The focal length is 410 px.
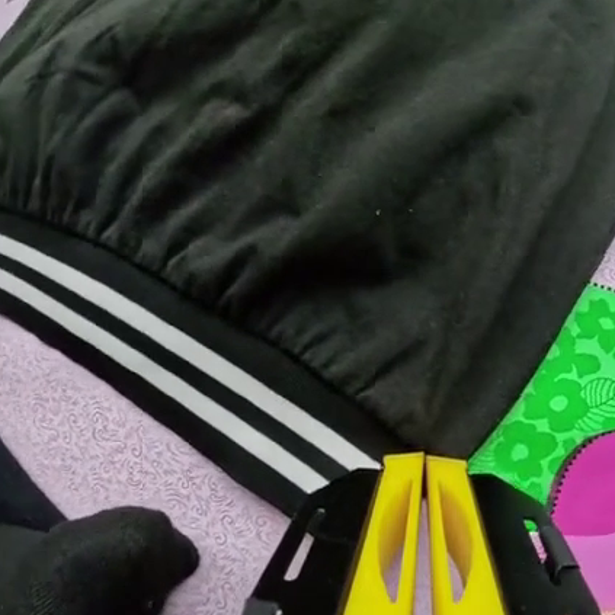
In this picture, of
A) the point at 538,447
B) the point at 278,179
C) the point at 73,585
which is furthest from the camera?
the point at 278,179

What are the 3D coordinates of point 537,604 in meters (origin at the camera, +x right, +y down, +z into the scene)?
(0.041, 0.053, 0.052)

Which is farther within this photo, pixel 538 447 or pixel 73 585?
pixel 538 447

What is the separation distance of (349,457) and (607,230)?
195 millimetres

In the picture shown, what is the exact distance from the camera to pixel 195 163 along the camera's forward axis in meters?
0.239

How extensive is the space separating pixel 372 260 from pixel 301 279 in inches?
1.49

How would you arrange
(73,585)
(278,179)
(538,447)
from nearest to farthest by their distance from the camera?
1. (73,585)
2. (538,447)
3. (278,179)

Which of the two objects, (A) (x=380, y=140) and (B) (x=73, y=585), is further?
(A) (x=380, y=140)

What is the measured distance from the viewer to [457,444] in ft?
0.625

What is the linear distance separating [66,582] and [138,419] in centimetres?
10.5

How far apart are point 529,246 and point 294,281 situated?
4.93 inches

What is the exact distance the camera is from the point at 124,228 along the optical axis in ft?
0.816

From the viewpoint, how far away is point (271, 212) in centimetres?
23.0

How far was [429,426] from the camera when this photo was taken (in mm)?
195

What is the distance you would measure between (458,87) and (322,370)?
0.575 ft

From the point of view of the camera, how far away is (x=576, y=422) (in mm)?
183

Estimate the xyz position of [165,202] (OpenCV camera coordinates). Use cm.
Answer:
(-8.3, -6.4, 24.3)

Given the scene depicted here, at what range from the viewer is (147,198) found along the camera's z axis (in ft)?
0.800

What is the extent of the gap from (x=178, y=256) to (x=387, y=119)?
0.440 ft

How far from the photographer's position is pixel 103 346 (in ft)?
0.795

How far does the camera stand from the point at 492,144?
0.708 ft

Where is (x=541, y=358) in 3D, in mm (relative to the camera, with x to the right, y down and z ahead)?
(122, 21, 192)
